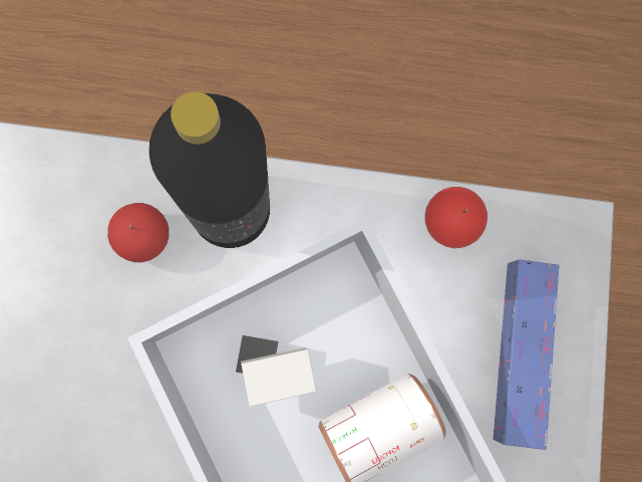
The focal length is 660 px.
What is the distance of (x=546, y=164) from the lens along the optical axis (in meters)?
1.723

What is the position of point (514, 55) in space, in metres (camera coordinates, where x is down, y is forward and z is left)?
(-0.496, 1.762, -0.517)

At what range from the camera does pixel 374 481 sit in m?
0.692

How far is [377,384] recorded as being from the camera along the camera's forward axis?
0.707m

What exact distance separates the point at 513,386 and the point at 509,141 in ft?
3.805

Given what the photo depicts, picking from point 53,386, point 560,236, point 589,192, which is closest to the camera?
point 53,386

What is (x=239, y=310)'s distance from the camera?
710mm

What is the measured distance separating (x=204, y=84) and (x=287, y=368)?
3.961 feet

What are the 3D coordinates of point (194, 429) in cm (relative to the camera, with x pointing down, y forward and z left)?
(19.2, 67.3, 13.0)

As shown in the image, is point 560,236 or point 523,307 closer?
point 523,307

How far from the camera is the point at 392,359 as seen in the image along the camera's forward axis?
712 mm

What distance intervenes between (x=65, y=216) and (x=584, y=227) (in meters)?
0.580

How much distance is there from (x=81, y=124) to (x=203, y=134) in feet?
4.489

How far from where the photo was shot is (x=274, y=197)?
2.406 feet

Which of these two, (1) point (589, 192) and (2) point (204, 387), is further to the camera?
(1) point (589, 192)

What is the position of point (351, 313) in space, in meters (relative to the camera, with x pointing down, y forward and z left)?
(0.079, 0.717, -0.033)

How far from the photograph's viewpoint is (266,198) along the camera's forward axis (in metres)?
0.614

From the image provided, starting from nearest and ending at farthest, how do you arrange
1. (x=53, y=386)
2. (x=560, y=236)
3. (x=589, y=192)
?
(x=53, y=386) < (x=560, y=236) < (x=589, y=192)

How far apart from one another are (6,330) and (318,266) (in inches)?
13.27

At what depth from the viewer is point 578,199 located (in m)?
0.755

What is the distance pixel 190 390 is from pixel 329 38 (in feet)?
4.135

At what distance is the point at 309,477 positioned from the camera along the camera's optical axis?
27.12 inches

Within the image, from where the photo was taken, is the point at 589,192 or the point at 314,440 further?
the point at 589,192
